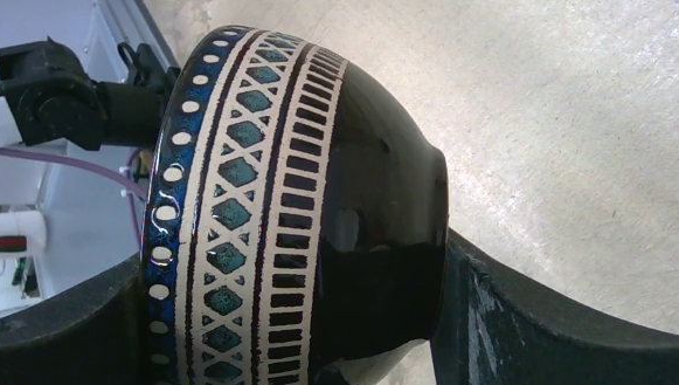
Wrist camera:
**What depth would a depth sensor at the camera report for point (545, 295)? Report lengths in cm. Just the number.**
9.3

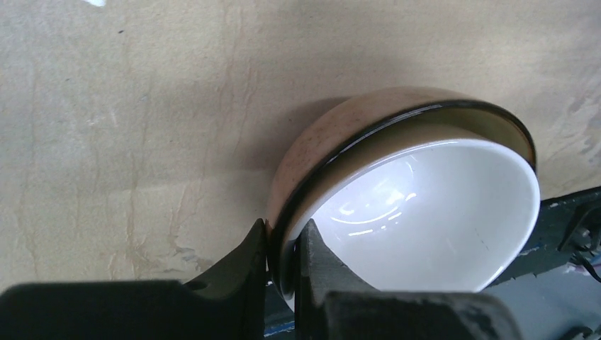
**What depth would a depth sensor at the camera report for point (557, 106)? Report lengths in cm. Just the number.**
23.4

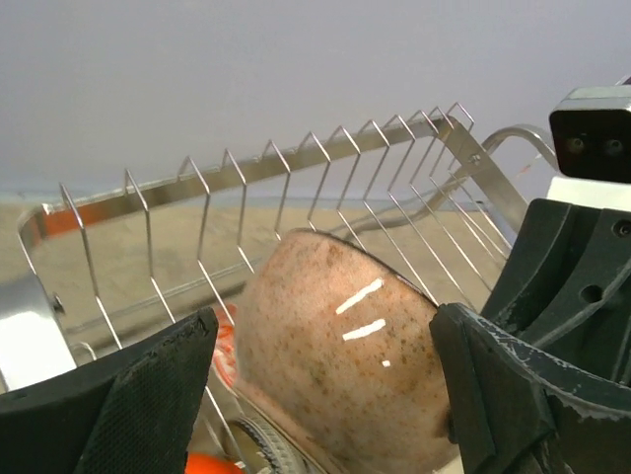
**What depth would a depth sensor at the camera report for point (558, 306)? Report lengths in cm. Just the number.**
16.7

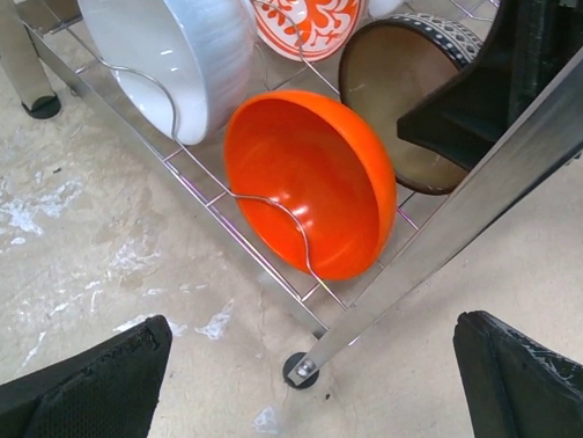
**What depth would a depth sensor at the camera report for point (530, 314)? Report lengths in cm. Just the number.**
36.5

